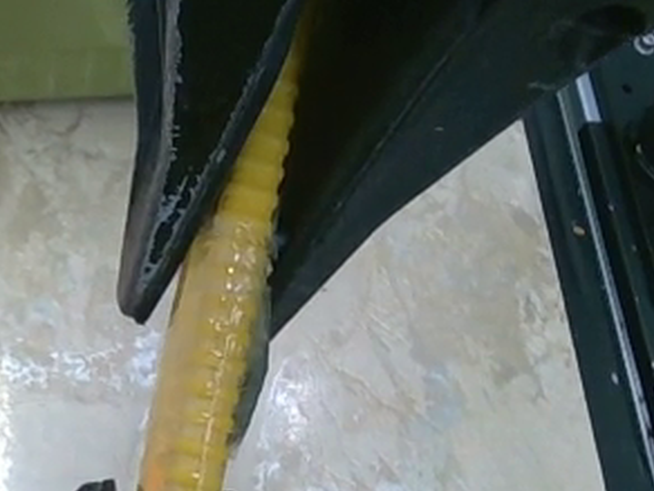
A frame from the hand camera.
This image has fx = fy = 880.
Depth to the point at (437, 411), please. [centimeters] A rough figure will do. I'd say 44 cm.
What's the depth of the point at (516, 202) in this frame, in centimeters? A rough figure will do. It's about 52 cm away.
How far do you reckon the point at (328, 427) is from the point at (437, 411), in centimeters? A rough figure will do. Straight line: 6 cm.
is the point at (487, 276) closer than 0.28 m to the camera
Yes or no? no
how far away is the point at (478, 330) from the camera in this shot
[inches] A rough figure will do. Somewhere near 18 in.
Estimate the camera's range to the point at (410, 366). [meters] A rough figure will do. 0.45 m or so.
